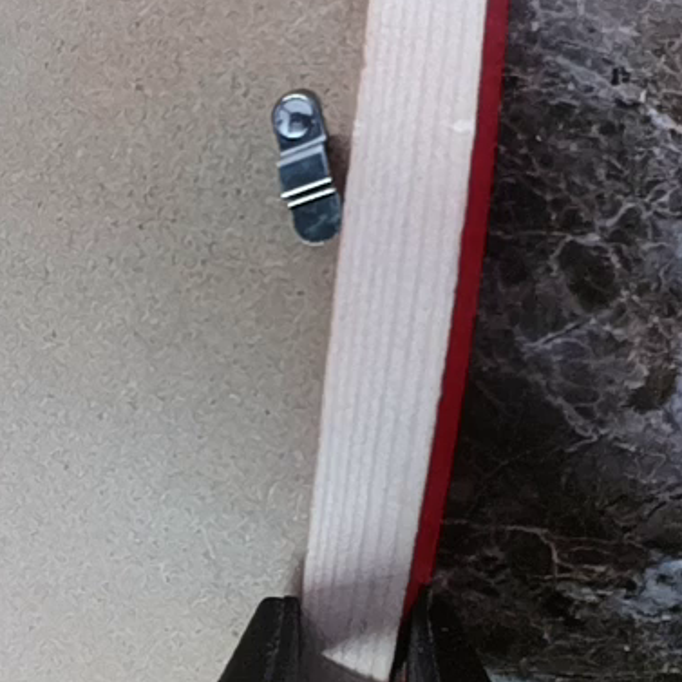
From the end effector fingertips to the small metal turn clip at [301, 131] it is 7.9 cm.
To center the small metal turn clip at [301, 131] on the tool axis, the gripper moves 0.8 cm left and 7.3 cm up.
